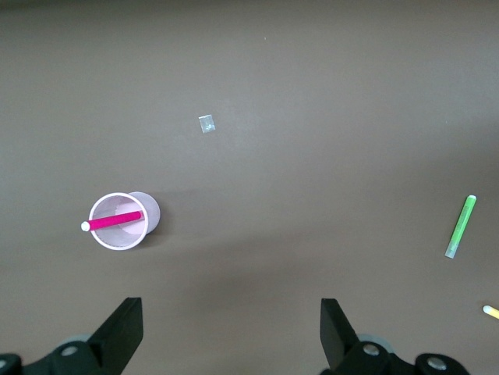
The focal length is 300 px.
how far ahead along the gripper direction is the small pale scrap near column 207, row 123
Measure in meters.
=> about 0.409 meters
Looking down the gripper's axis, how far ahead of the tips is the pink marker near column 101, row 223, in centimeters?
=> about 29.8 centimeters
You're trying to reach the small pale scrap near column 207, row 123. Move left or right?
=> left
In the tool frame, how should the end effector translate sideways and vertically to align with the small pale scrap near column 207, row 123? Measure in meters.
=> 0.073 meters to the left, 0.152 meters up
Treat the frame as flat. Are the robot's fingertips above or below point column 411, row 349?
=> above
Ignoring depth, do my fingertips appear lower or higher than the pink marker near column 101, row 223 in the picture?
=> lower
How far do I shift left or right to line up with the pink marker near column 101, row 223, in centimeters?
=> 22.1 centimeters to the left
